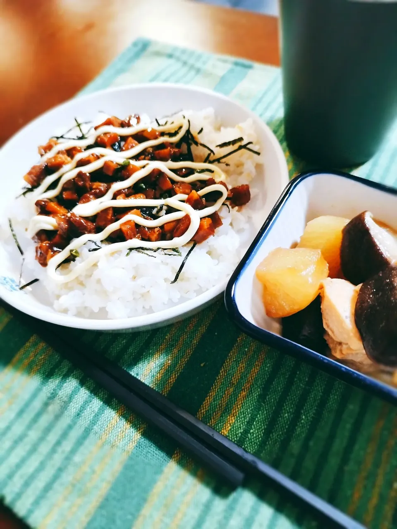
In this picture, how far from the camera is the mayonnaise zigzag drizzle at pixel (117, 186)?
approx. 0.360m
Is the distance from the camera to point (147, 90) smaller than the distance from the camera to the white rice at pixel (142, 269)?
no
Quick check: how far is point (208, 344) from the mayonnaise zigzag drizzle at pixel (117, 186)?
approx. 0.117m
